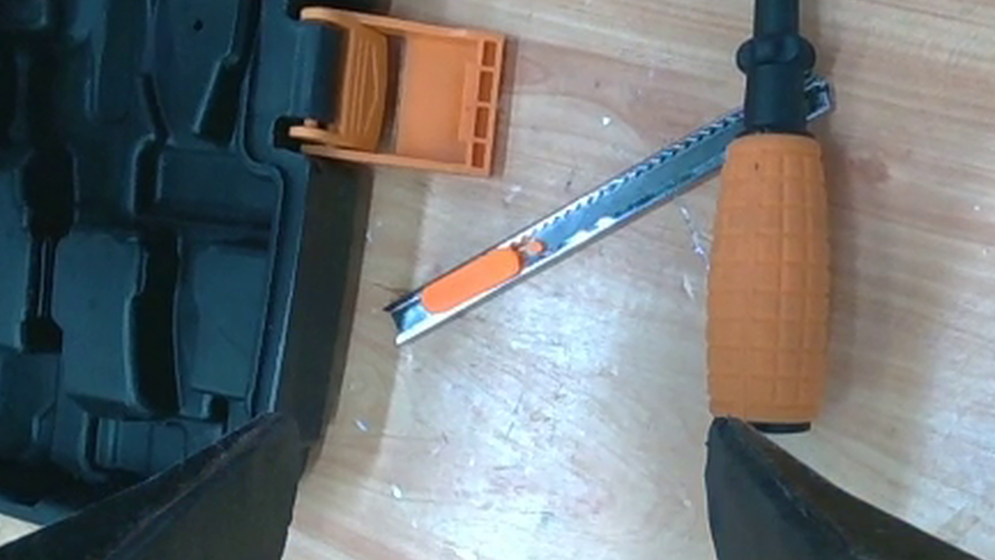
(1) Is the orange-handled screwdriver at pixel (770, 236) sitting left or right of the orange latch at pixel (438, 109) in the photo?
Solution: right
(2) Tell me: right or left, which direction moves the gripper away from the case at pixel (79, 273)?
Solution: right
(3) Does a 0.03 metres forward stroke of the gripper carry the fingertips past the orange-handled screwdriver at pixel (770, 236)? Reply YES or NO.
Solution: NO
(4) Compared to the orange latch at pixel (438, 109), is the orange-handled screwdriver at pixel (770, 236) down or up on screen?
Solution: down
